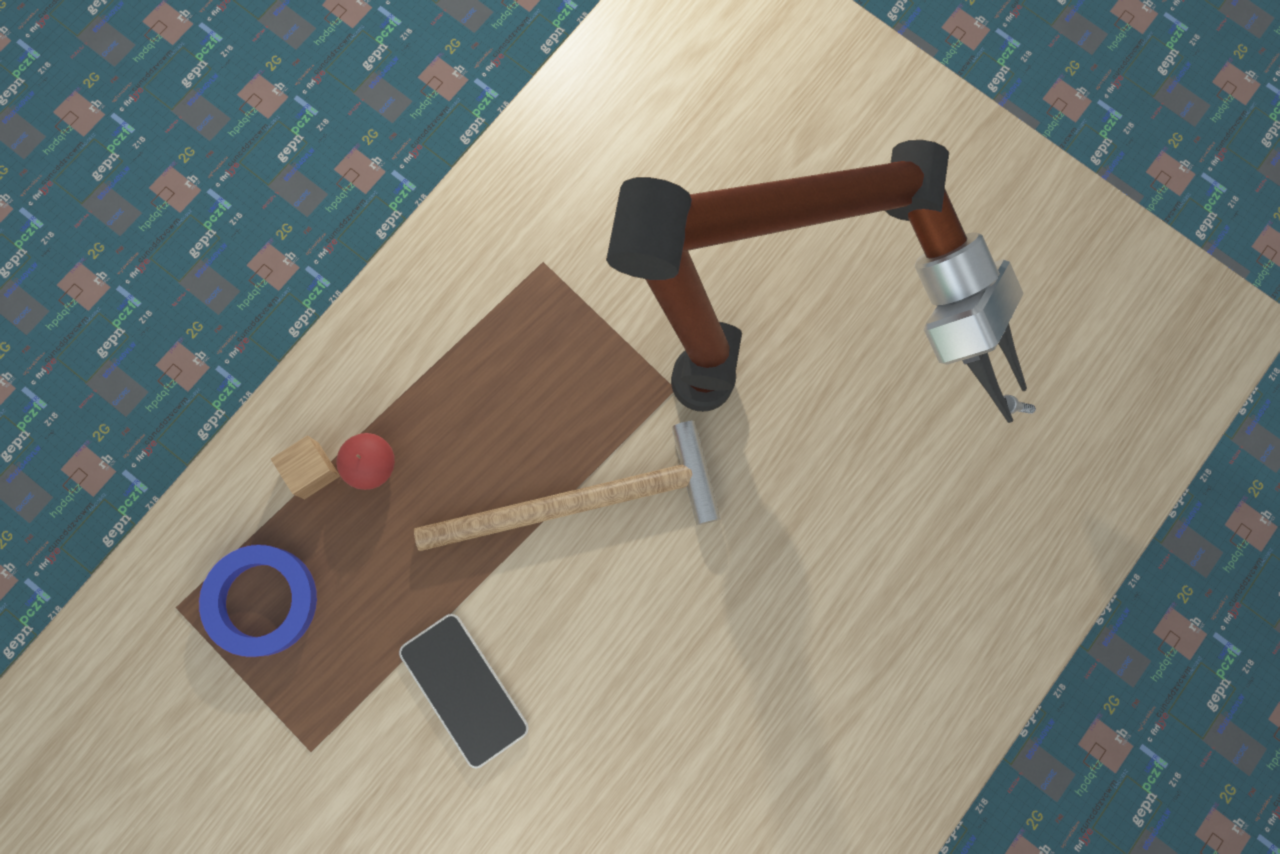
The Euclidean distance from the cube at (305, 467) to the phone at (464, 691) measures 28.6 centimeters.
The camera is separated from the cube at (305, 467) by 111.2 centimeters.
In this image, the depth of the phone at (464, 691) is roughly 111.0 centimeters.
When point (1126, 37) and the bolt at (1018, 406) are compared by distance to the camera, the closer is the bolt at (1018, 406).
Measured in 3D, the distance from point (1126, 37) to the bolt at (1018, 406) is 134.8 centimeters.
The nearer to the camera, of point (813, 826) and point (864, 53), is point (813, 826).
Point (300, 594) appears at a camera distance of 110.8 centimeters.
